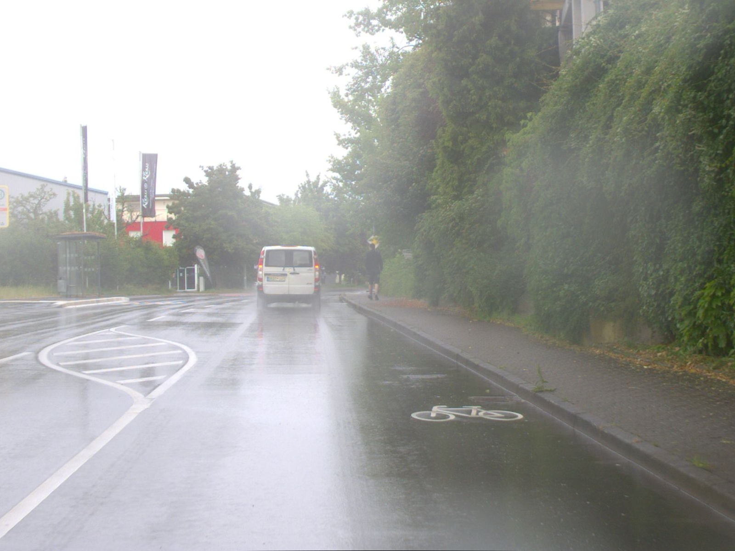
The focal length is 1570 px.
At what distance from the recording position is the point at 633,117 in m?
17.6

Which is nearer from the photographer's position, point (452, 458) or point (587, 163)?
point (587, 163)

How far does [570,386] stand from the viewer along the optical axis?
1562cm

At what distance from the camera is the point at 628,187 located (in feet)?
59.6

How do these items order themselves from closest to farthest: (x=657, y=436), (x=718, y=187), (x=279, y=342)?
(x=657, y=436) → (x=718, y=187) → (x=279, y=342)

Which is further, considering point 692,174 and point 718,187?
point 692,174

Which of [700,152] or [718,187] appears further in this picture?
[700,152]

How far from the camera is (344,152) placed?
64978mm

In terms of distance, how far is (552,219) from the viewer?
26148 millimetres

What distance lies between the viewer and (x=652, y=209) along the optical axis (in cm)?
1888

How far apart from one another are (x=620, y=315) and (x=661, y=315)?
1797 millimetres

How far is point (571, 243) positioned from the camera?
2252 cm

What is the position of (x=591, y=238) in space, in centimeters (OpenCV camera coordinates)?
(330, -54, 2315)

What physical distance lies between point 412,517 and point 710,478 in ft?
6.39

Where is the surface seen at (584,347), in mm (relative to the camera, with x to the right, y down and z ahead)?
(2896, 955, 20995)

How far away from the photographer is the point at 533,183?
1064 inches

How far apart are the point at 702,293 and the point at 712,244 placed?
60 centimetres

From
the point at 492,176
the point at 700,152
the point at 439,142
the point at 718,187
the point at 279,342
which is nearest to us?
the point at 718,187

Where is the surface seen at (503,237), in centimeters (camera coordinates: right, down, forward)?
(273, -77, 3167)

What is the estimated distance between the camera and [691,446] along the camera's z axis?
10865 mm

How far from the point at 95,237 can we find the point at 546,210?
43.1 metres

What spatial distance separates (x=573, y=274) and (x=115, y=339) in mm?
8070

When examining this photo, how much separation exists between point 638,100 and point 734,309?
2.69m
